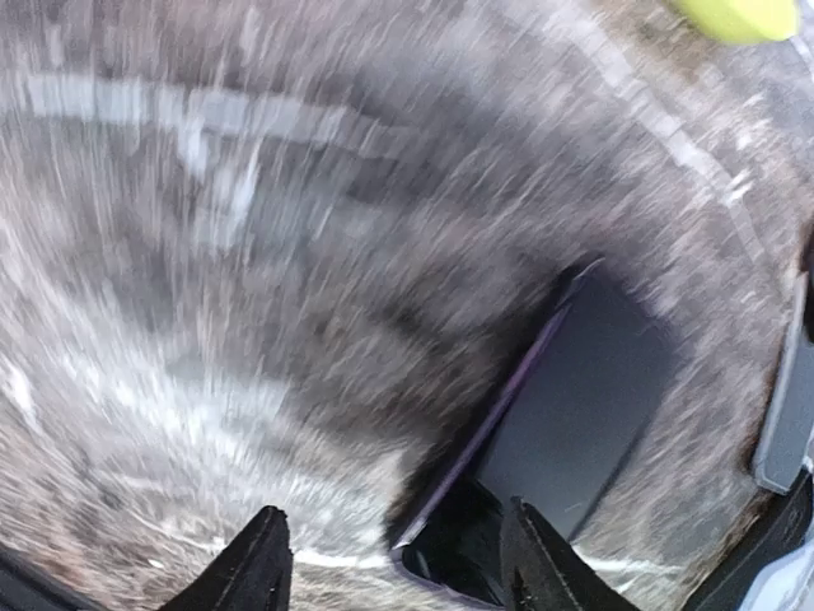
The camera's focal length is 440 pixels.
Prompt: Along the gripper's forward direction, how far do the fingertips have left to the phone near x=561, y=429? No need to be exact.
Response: 6cm

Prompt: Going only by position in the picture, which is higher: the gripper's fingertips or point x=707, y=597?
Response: the gripper's fingertips

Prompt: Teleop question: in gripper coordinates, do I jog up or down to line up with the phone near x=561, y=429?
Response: down

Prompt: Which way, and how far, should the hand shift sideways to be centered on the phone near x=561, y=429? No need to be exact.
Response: 7cm to the right

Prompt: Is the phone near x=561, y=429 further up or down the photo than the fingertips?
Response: up

